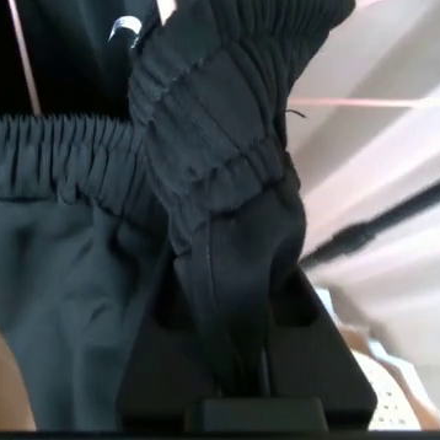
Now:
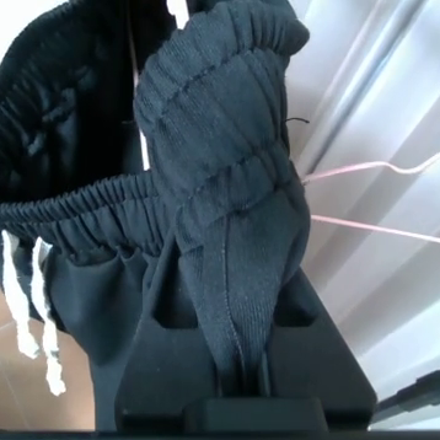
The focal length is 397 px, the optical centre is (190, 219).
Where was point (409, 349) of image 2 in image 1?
[330, 201]
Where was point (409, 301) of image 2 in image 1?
[330, 157]
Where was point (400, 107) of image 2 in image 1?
out of view
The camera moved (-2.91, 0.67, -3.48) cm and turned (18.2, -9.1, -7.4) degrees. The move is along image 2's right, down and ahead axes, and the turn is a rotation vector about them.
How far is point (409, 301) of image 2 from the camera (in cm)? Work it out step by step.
Same point in image 1: (330, 157)
Lens distortion: small
Corrected for the turn = (330, 157) rotated by (-18.2, 9.1, 7.4) degrees = (407, 309)
Shift in y = 309 - 301 = 8 px, too small to triangulate
Estimated depth: about 92.3 cm
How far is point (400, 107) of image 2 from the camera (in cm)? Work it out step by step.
Same point in image 1: out of view, so can't triangulate
Estimated depth: about 76.3 cm
